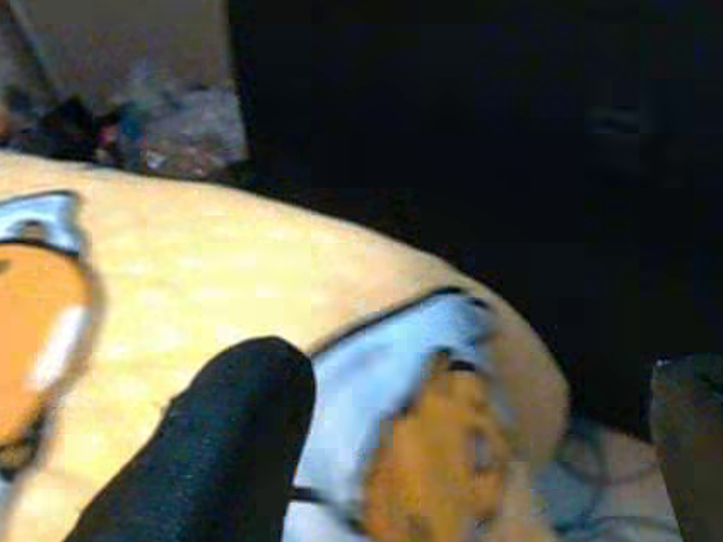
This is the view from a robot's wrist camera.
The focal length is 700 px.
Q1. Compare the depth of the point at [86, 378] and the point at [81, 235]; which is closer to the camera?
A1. the point at [86, 378]

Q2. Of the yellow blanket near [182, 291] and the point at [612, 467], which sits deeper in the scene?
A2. the point at [612, 467]

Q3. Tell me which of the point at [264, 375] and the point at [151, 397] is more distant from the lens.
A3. the point at [151, 397]

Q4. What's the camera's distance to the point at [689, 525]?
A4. 84 mm

